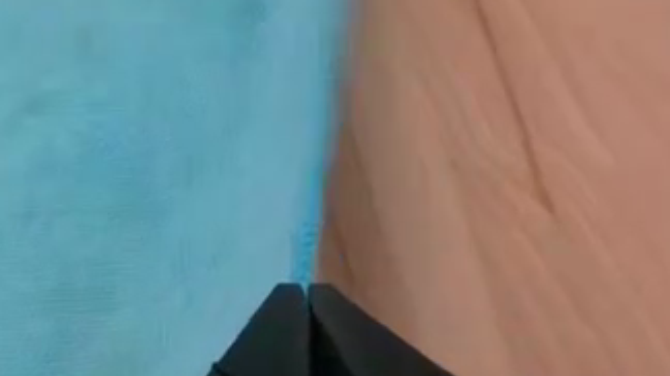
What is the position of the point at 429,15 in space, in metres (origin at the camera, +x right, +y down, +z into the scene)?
(0.033, -0.062, 0.247)

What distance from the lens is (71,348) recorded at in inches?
7.93

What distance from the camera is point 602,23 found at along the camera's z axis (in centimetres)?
23.7

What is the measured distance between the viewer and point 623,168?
21.4 cm

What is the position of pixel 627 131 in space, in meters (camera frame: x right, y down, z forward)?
(0.088, -0.017, 0.219)

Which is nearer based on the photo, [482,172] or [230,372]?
[230,372]

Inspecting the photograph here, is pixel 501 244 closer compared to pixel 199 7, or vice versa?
pixel 501 244

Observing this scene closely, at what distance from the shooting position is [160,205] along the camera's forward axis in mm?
219

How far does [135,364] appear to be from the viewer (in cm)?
19.7

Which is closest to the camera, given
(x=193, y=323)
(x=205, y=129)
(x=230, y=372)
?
(x=230, y=372)

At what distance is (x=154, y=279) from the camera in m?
0.21

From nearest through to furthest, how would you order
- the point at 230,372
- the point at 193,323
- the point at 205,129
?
1. the point at 230,372
2. the point at 193,323
3. the point at 205,129

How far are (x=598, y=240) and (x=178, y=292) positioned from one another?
12.6 cm

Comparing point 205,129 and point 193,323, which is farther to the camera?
point 205,129

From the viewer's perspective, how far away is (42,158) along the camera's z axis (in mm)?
229

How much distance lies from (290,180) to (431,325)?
61mm

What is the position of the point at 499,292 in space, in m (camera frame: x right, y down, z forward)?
(0.047, 0.030, 0.201)

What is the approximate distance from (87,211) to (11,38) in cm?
8.8

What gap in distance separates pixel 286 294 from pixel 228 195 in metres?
0.12

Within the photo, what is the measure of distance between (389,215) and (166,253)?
72 mm

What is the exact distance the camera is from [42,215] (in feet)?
0.72

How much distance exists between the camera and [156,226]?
216 millimetres

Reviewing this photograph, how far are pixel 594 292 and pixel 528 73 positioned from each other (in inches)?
2.98
